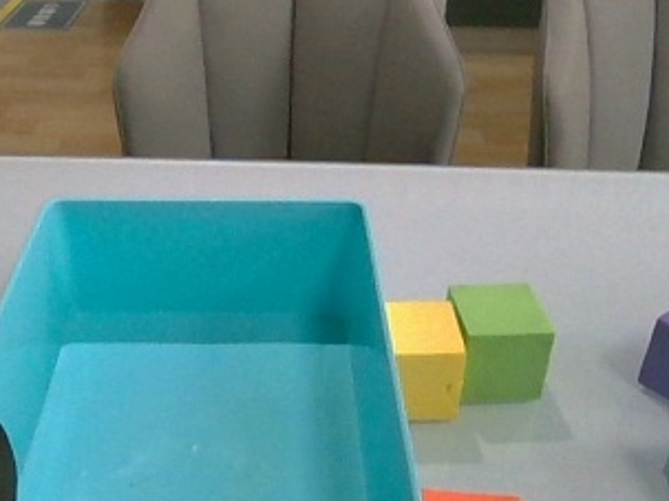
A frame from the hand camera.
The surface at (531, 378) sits 616 mm from the camera.
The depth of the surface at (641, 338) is 702 mm.
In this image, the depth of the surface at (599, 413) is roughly 624 mm.
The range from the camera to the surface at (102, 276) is 672 mm.
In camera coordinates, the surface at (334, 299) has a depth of 690 mm.
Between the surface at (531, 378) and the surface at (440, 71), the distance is 515 mm.
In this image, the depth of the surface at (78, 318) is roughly 679 mm.
